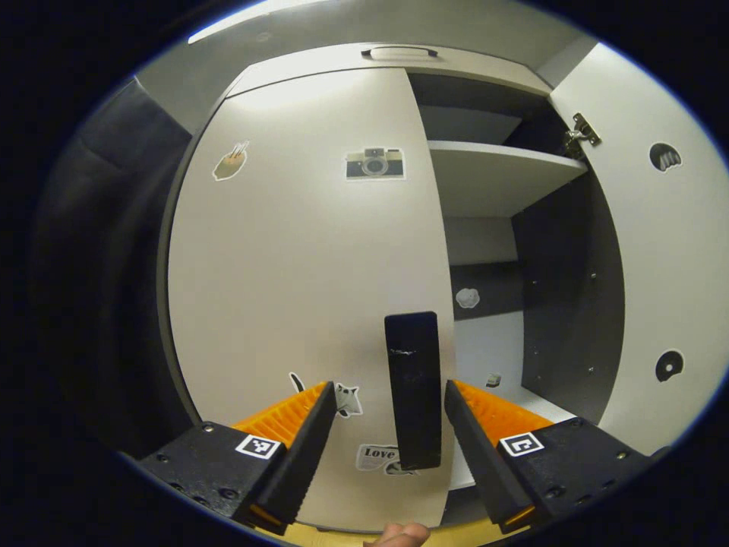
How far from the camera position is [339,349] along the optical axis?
0.521 ft

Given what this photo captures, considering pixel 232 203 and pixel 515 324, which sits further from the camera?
pixel 515 324

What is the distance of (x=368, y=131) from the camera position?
0.18m

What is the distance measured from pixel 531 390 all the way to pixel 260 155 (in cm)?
62.1

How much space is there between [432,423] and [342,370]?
74 millimetres

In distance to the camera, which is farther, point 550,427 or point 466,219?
point 466,219

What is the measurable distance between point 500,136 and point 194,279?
0.54 meters

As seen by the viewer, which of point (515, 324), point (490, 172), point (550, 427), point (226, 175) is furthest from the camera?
point (515, 324)

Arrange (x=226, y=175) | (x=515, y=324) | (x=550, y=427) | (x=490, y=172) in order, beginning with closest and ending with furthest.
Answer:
(x=550, y=427)
(x=226, y=175)
(x=490, y=172)
(x=515, y=324)

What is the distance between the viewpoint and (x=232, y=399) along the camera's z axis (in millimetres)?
162

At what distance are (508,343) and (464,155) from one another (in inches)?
16.17

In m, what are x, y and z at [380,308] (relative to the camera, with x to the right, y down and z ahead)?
(0.010, 0.026, 0.159)

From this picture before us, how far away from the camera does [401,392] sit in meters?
0.12

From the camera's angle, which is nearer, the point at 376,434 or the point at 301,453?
the point at 301,453

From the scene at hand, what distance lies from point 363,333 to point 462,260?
0.34 m

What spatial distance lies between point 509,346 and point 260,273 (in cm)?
47.8

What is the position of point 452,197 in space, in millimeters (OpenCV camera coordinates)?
(133, -135, 341)

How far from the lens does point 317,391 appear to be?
0.13 m

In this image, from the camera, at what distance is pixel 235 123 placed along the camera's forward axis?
0.19 m

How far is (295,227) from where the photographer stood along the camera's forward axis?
17.1 centimetres

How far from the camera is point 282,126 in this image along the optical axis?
0.611 ft

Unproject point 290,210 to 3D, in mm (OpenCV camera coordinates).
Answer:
(-57, -53, 173)

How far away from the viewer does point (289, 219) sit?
0.564 feet
